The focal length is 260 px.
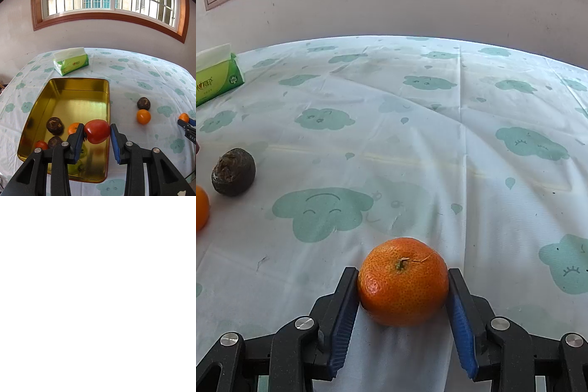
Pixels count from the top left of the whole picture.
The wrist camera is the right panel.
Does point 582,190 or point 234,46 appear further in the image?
point 234,46

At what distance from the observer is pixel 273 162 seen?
20.2 centimetres

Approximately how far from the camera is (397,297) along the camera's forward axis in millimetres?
95

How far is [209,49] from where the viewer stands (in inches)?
12.24

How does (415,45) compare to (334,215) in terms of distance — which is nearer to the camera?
(334,215)

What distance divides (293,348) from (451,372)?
72mm

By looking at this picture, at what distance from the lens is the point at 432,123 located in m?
0.23

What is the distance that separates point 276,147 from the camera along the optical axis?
0.711 feet

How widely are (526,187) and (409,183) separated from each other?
8.2 cm

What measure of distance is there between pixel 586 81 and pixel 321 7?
2.511 ft

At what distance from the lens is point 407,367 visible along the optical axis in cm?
9.7

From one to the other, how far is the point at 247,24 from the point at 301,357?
3.587ft

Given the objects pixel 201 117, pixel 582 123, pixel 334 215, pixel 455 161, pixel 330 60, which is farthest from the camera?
pixel 330 60

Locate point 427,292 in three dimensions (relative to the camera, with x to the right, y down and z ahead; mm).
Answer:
(14, 38, 96)

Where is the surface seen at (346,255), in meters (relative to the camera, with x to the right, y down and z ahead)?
(-0.025, 0.033, 0.140)

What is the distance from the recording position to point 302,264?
137 millimetres

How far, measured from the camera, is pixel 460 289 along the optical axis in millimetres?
97
